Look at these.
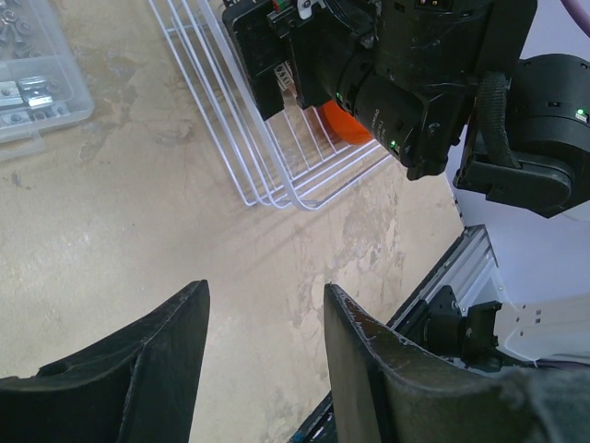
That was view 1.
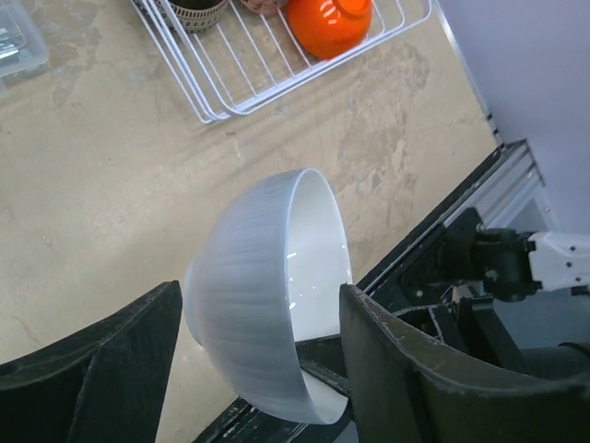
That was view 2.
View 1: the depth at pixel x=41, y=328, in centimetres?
30.9 cm
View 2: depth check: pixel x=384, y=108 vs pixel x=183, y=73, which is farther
pixel x=384, y=108
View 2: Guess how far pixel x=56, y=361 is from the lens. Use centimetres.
7.5 cm
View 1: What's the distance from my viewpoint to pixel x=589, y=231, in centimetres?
69.9 cm
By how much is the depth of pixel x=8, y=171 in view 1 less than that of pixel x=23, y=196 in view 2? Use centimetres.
5.2 cm
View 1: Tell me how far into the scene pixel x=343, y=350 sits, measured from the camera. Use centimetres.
9.8 cm
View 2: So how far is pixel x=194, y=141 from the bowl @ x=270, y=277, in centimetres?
33.0 cm
